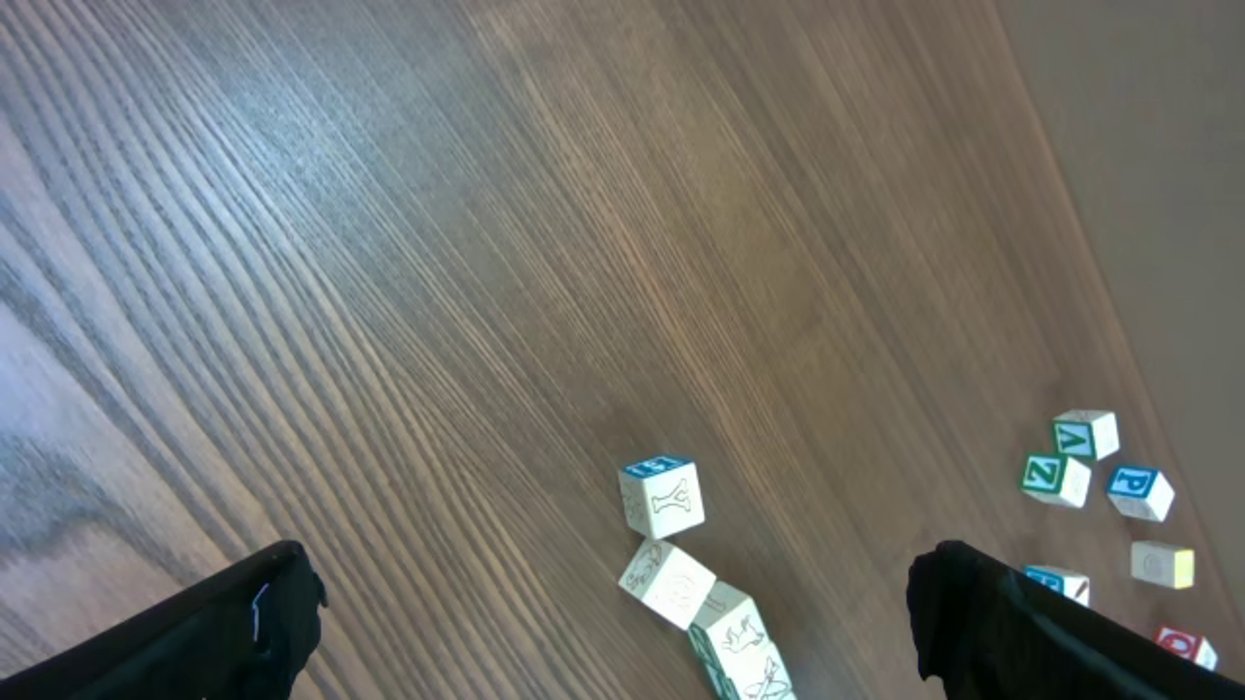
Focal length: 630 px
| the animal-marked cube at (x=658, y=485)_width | 3.7 cm. |
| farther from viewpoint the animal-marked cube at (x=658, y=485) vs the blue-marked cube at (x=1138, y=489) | The blue-marked cube. |
